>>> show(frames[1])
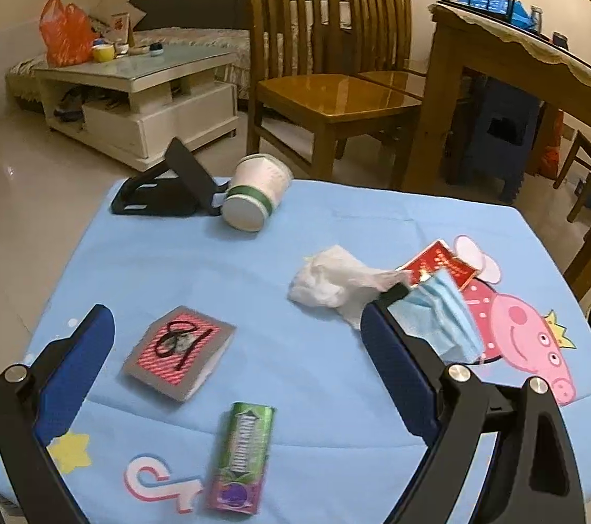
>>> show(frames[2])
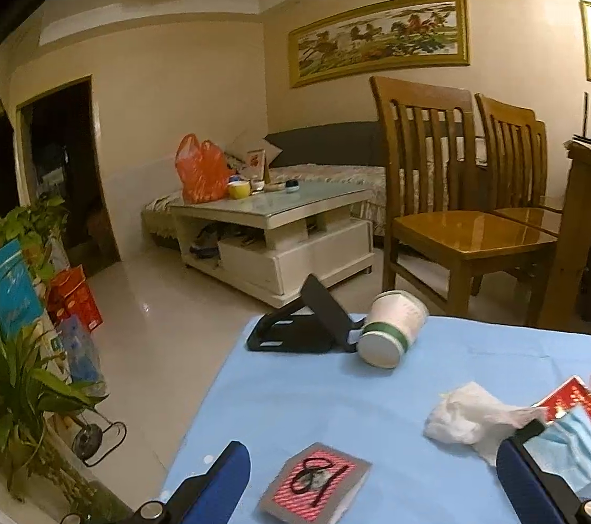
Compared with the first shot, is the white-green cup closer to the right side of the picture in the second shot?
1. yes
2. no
1

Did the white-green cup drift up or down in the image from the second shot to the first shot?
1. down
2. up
2

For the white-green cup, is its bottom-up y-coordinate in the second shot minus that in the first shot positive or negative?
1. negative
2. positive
1

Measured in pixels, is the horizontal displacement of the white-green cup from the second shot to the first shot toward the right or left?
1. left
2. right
1

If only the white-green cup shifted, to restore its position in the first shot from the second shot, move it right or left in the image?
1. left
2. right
1

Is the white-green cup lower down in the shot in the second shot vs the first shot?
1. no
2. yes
2

